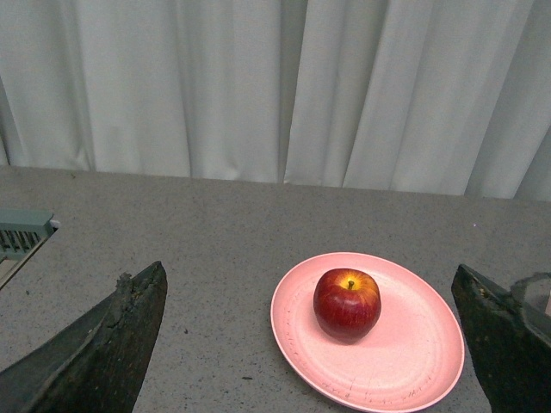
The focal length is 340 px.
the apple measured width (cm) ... 7.5
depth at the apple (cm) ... 37.7
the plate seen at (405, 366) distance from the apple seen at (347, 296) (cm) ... 10.5
